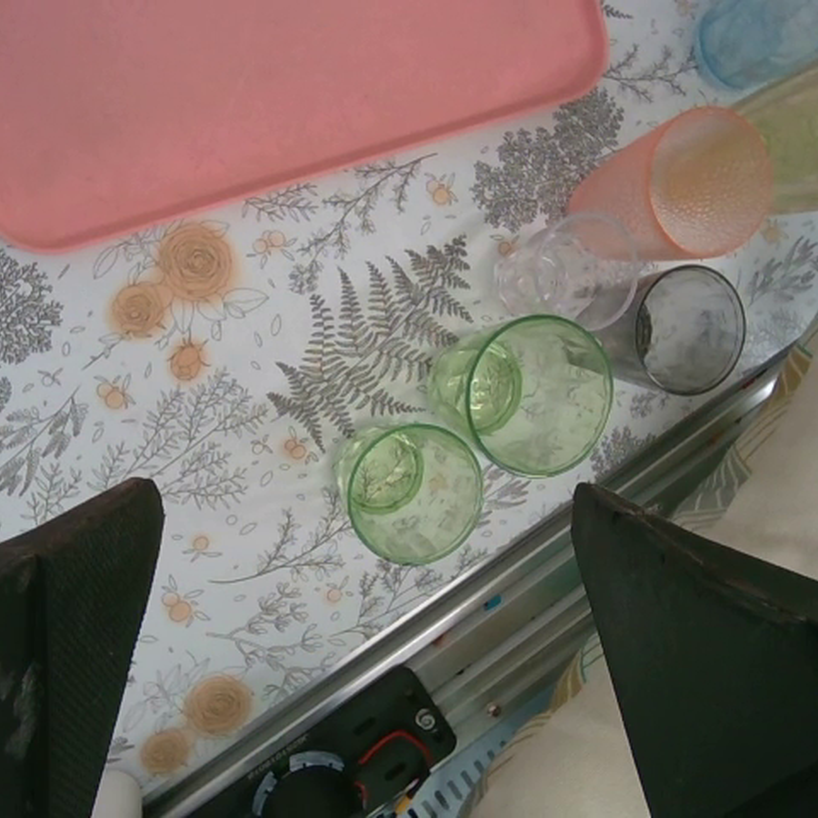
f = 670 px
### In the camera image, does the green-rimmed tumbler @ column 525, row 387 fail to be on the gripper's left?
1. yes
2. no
1

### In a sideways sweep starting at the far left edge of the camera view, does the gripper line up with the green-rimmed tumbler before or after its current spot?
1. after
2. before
1

